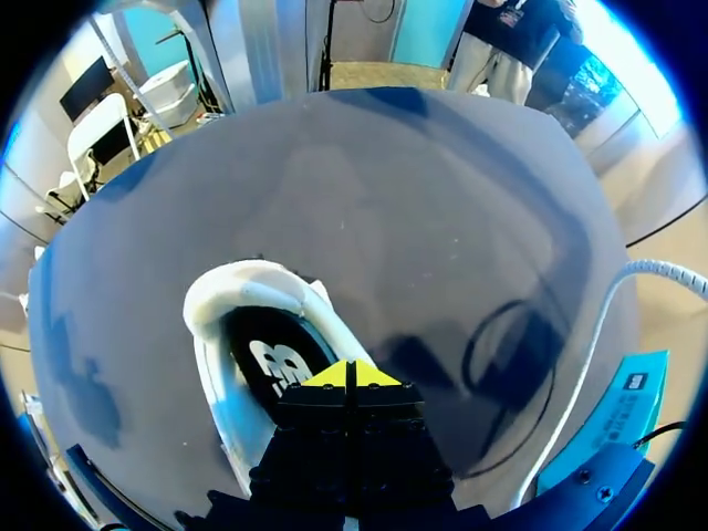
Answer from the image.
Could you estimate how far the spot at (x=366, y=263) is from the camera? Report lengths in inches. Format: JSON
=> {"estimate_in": 8.2}
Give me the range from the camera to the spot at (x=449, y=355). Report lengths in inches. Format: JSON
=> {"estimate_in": 7.6}
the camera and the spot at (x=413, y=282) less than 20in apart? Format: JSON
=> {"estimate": true}
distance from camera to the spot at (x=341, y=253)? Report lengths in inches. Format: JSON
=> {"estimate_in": 8.3}
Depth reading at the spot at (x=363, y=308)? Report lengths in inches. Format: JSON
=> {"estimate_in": 7.8}
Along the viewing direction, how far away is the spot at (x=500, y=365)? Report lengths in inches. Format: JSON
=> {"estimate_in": 7.6}
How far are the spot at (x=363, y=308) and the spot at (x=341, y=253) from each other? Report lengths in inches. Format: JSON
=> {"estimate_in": 2.1}
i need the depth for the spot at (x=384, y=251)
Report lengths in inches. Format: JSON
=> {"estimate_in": 8.4}
